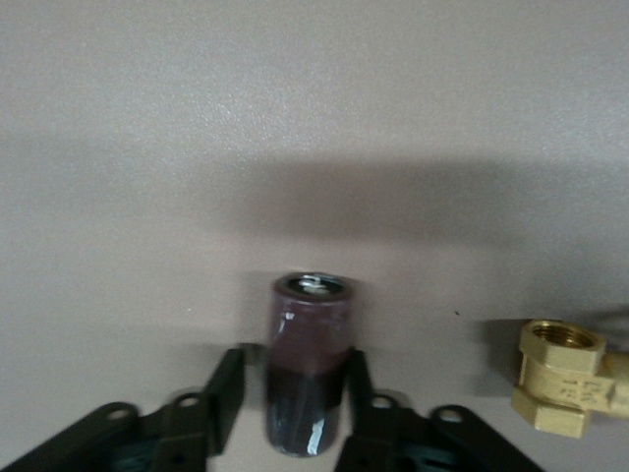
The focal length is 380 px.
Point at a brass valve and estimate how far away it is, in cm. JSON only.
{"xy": [571, 381], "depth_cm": 13.1}
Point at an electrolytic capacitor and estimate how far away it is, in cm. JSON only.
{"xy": [311, 331], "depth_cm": 13.2}
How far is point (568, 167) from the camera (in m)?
0.139
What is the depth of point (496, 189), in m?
0.142
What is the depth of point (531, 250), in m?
0.146
